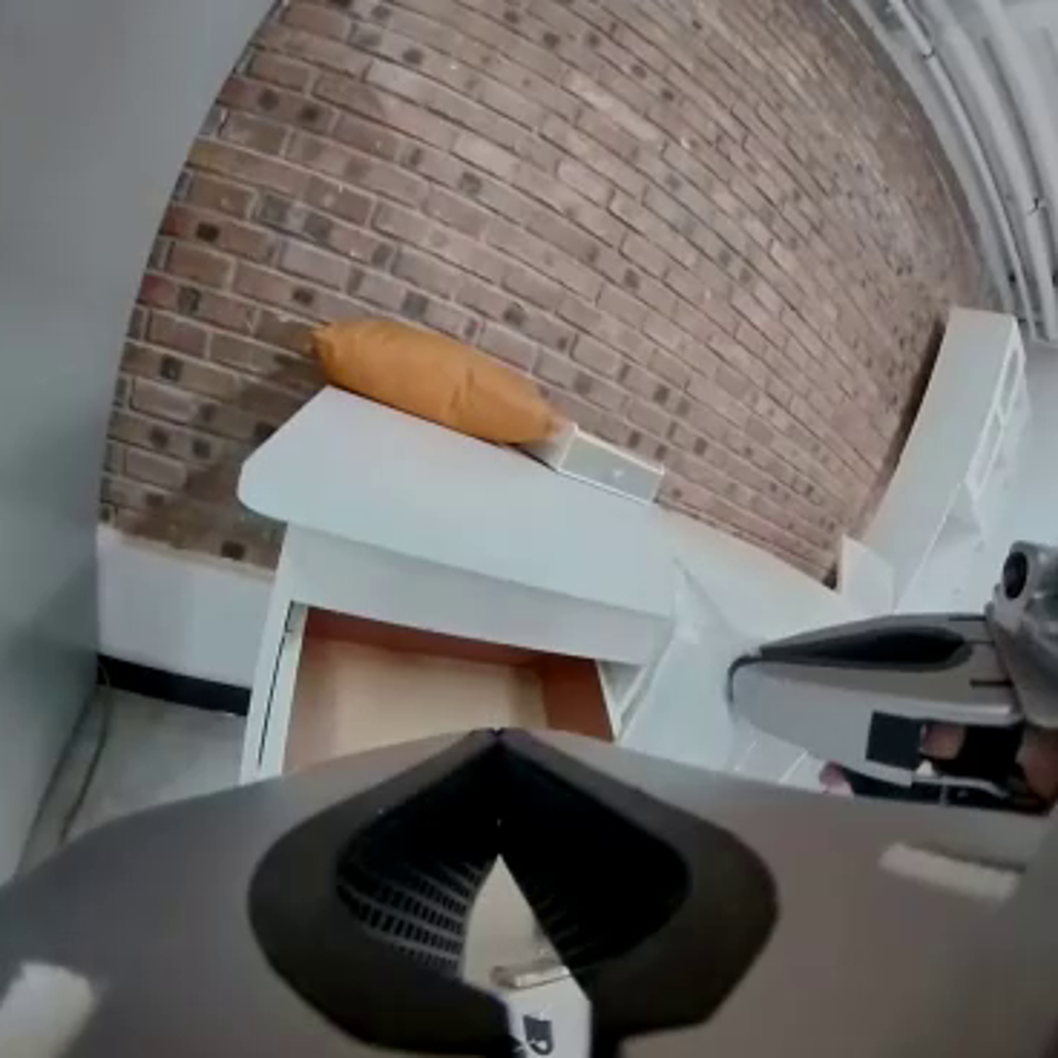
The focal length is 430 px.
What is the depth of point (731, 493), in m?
1.124
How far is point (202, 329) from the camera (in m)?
0.596
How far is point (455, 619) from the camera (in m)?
0.294
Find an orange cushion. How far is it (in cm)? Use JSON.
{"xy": [389, 363], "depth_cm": 56.7}
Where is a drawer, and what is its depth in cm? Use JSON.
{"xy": [357, 685], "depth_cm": 38.1}
